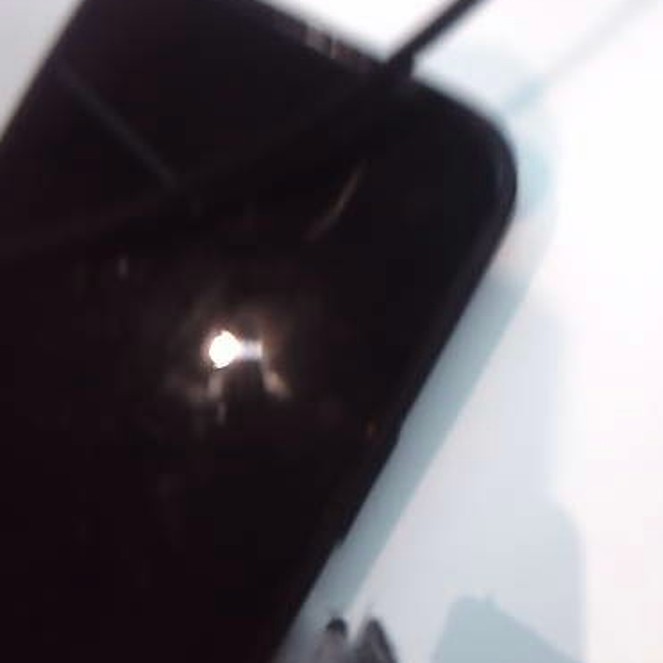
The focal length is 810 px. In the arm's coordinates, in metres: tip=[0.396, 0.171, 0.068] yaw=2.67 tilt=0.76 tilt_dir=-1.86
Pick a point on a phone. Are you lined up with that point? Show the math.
Phone: at (115, 451)
Going straight down, the gripper lands at: (404, 592)
Offset right in the picture ≈ -0.045 m
Offset up in the picture ≈ 0.021 m
Picture right, in the arm's axes = (cos(yaw), sin(yaw)) = (cos(2.67), sin(2.67)) = (-0.891, 0.454)
Picture up, in the arm's axes = (-sin(yaw), cos(yaw)) = (-0.454, -0.891)
Move = offset right × picture right + offset up × picture up = -0.045 × (-0.891, 0.454) + 0.021 × (-0.454, -0.891) = (0.031, -0.039) m
Goal = tip + move = (0.396, 0.171) + (0.031, -0.039) = (0.427, 0.132) m
Distance to move = √(0.031² + (-0.039)²) = 0.050 m
Lined up (within 0.02 m)? 0.050 ≥ 0.02, so no
